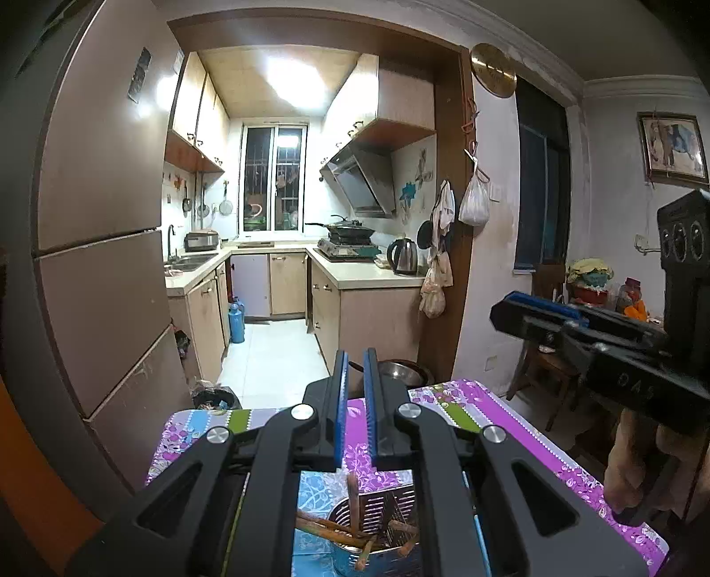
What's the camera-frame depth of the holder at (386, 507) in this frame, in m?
Close to 0.240 m.
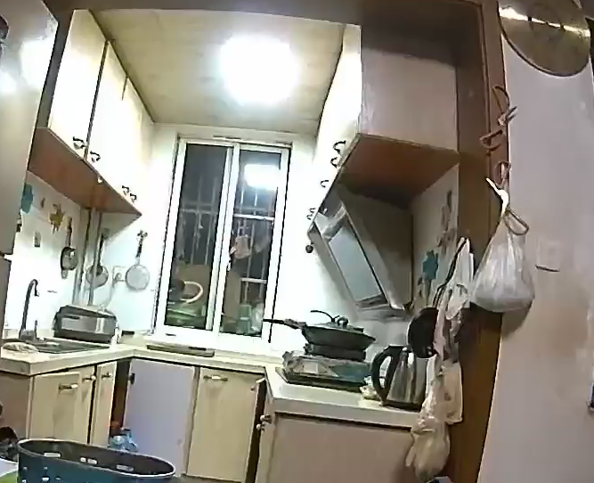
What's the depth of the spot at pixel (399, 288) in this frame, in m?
Close to 2.317 m.
